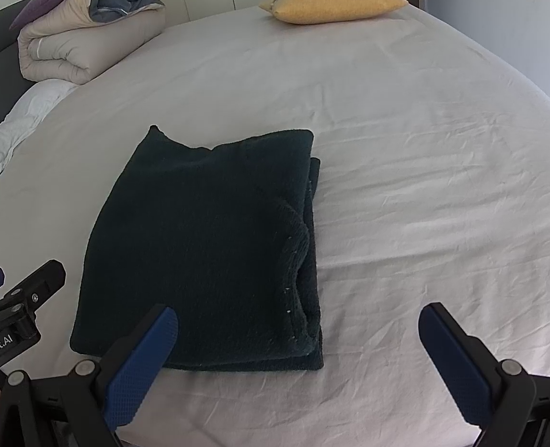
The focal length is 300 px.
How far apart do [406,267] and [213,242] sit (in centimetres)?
15.1

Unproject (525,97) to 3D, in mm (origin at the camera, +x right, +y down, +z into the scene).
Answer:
(466, -239, 364)

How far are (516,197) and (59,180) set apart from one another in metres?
0.759

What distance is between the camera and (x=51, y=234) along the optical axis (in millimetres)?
391

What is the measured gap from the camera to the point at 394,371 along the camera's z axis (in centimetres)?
16.5

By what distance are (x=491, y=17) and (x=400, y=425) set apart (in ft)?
6.928

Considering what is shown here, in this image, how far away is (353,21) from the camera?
2.484 feet

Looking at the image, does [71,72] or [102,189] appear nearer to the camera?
[102,189]

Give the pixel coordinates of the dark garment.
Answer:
(210, 250)

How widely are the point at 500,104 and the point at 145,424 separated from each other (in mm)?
617

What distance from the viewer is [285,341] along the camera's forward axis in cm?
16.2

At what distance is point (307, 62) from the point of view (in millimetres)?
575

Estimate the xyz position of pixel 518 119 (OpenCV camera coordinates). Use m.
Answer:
(0.379, -0.164, 0.325)

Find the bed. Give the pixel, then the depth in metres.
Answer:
[440, 199], 0.250 metres

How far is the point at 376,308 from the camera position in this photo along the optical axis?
19.7 centimetres

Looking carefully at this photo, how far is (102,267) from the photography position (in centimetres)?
23.7

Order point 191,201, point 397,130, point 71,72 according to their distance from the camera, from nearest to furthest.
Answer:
point 191,201, point 397,130, point 71,72

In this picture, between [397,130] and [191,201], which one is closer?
[191,201]

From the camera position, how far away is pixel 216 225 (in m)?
0.237
